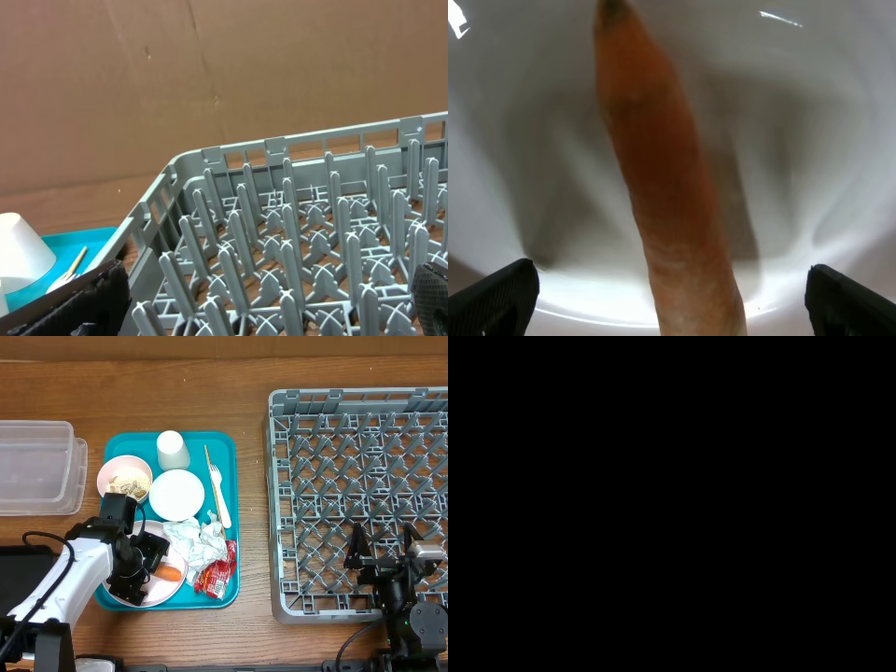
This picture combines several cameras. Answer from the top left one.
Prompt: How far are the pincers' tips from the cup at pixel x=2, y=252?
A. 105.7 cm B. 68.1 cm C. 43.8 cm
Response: C

